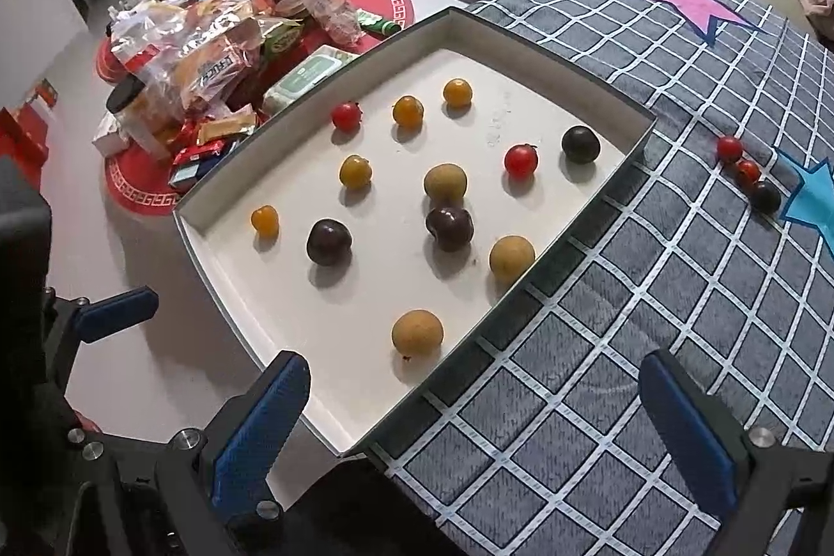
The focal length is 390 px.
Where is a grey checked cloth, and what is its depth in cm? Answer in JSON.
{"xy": [530, 448], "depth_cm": 19.2}
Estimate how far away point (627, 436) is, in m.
0.192
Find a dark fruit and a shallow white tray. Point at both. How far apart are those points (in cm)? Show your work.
Dark fruit: at (328, 246), depth ≈ 22.2 cm
Shallow white tray: at (278, 301), depth ≈ 22.7 cm
Gap across the image ≈ 5.2 cm
Depth gap = 22.7 - 22.2 = 0.5 cm
Straight-line distance = √(gap across the image² + depth gap²) = √(5.2² + 0.5²) = 5.2 cm
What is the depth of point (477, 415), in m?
0.201
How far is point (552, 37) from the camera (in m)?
0.340
